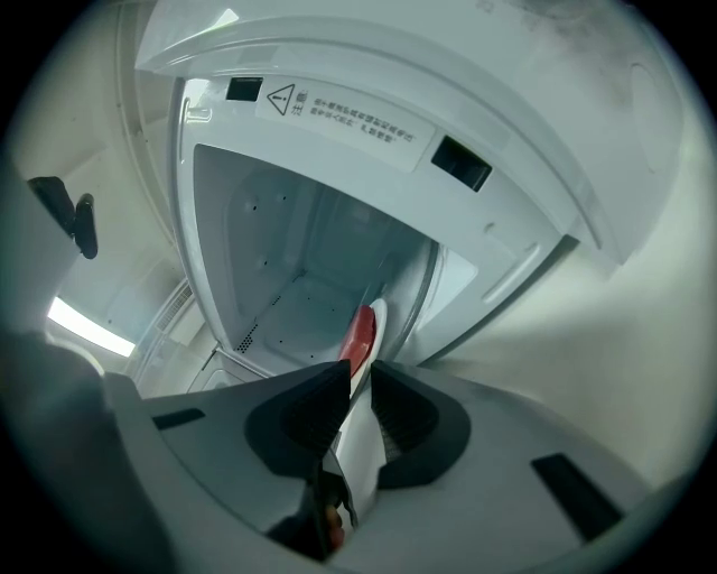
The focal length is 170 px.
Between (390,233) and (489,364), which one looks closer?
(489,364)

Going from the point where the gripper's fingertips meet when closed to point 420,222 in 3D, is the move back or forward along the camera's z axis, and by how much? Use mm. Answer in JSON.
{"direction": "back", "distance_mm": 40}

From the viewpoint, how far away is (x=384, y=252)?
0.346 m

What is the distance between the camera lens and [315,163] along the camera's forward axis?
0.060 metres

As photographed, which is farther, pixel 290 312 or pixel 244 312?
pixel 290 312

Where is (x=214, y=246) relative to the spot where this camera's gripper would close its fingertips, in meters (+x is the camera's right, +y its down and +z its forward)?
(-0.120, -0.083, 0.012)

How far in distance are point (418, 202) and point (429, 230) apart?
0.013 metres

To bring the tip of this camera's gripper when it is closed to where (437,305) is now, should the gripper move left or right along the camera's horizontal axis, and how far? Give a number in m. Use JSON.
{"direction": "right", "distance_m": 0.053}

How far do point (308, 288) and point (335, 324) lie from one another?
4.36 inches

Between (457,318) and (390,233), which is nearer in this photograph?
(457,318)

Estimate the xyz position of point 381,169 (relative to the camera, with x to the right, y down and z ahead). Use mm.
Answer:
(8, -42, 58)

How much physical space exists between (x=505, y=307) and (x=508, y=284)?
0.034 meters

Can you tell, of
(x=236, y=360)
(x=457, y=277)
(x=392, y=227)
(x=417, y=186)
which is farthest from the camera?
(x=392, y=227)

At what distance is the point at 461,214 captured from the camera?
61 millimetres

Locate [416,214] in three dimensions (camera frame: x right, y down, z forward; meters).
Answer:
(0.023, -0.027, 0.065)

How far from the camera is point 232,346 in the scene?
215mm

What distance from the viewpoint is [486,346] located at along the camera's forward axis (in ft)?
0.314

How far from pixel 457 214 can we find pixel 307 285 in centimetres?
38.5

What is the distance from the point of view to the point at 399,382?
0.251 feet

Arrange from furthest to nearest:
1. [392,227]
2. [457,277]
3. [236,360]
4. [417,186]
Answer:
[392,227], [236,360], [457,277], [417,186]

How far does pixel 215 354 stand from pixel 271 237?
0.703ft

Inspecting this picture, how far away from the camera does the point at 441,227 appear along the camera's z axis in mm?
65

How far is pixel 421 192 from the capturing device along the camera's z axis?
0.195ft

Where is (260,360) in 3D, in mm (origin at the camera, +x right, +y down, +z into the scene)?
(-161, 129, 232)

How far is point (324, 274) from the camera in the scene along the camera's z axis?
0.412m

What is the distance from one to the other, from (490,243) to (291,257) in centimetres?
35.3

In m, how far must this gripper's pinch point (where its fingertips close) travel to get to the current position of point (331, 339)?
0.246
